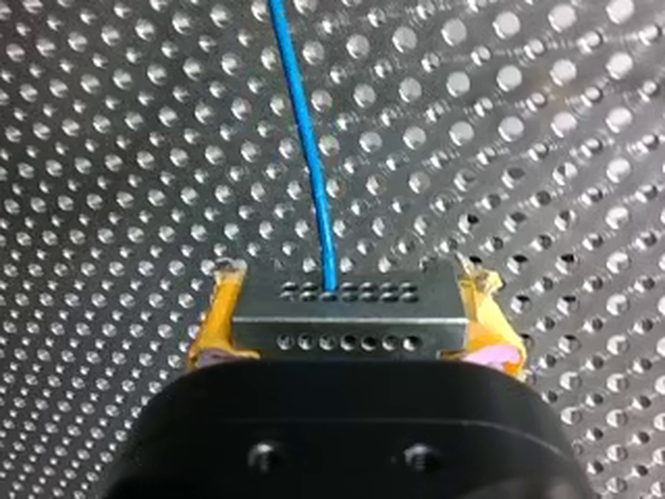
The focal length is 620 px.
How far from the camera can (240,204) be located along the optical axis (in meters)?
0.31

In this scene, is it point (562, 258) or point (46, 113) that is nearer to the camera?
point (562, 258)

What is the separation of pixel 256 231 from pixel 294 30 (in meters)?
0.10

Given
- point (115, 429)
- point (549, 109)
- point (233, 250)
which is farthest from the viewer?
point (115, 429)

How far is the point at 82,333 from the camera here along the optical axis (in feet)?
1.26

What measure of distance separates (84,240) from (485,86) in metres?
0.23

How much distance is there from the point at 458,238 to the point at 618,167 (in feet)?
0.23

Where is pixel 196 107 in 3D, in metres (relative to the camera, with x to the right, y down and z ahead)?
(-0.064, -0.067, 0.298)

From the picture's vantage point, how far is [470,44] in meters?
0.25

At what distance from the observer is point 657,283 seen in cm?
25.7

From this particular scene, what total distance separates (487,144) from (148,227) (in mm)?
181

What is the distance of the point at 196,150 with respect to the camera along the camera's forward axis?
0.31 m

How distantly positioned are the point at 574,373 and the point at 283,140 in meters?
0.17

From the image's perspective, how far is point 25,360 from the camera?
1.354 ft

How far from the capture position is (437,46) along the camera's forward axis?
25.2cm

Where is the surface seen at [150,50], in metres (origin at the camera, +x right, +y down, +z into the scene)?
(-0.084, -0.091, 0.295)

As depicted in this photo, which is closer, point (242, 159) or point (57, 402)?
point (242, 159)

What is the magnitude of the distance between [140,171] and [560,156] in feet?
0.67

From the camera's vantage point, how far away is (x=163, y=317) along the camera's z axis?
35.7 centimetres

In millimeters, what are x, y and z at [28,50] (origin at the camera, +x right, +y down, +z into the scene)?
(-151, -99, 320)

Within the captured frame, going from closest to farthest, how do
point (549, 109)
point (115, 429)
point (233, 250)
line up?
point (549, 109), point (233, 250), point (115, 429)

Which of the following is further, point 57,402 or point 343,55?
point 57,402

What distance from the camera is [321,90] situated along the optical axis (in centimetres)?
27.5
